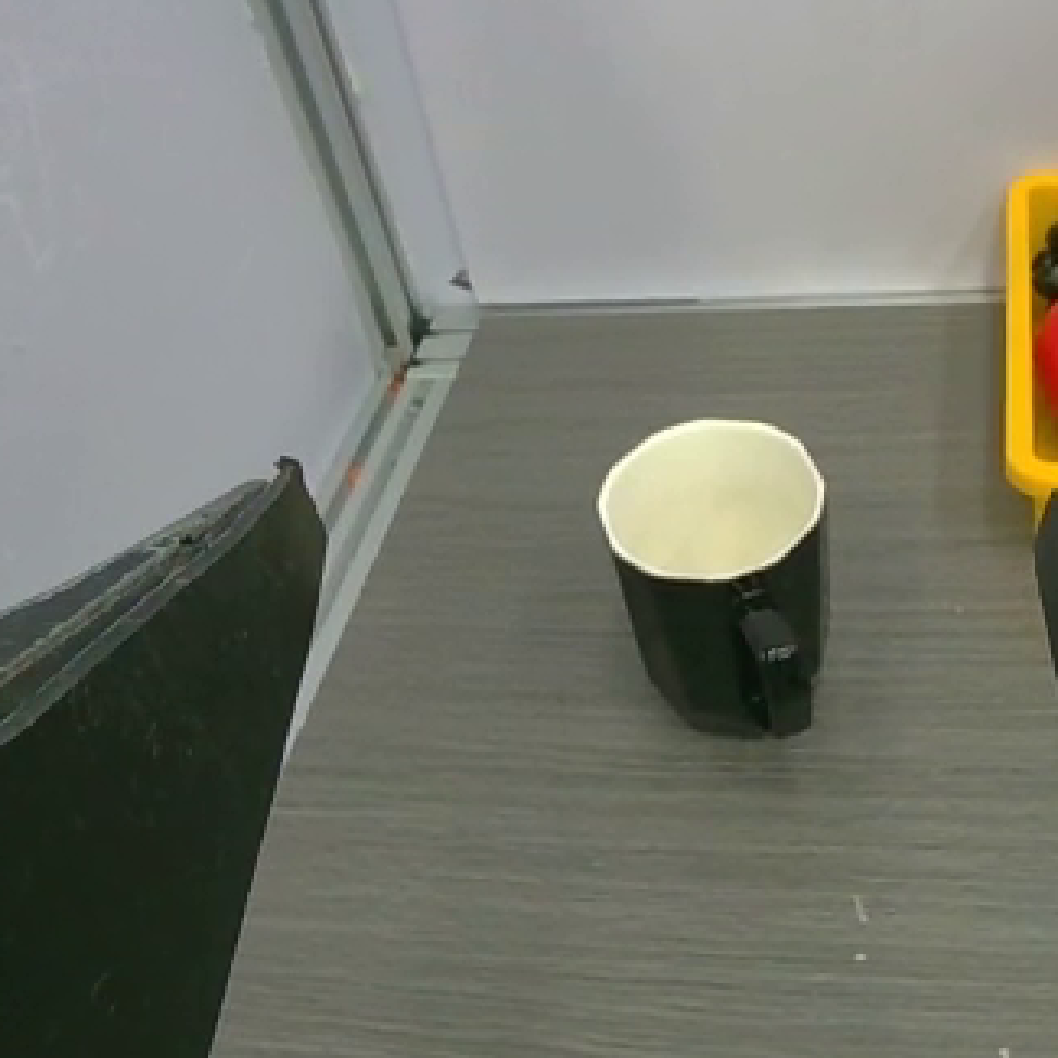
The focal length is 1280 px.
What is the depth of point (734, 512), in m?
0.506
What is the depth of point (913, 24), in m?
0.663
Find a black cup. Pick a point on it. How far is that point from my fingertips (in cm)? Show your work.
Where the fingertips would meet: at (687, 522), depth ≈ 14.9 cm
Black cup: at (717, 506), depth ≈ 50.6 cm
Ahead = object depth - fingertip depth = 50.6 - 14.9 = 35.7 cm
Right of the fingertips ≈ 0.4 cm
Down from the fingertips ≈ 3.7 cm
Total distance = √(ahead² + right² + down²) = √(35.7² + 0.4² + 3.7²) = 35.9 cm
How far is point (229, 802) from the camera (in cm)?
12.0
